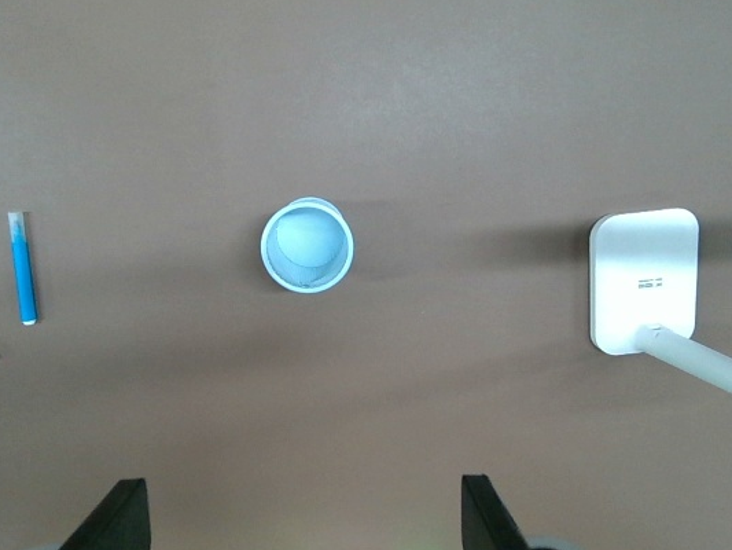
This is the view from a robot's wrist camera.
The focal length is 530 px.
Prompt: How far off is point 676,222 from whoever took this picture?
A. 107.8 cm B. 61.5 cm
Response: B

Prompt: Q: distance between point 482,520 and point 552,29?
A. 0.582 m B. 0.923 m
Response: A

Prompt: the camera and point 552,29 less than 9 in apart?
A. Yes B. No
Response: B

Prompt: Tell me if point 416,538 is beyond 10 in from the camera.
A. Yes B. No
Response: A

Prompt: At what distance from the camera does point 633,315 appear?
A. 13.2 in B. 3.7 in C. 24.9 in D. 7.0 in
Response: C

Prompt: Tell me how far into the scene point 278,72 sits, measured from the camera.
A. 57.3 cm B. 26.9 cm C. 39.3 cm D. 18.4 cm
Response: A

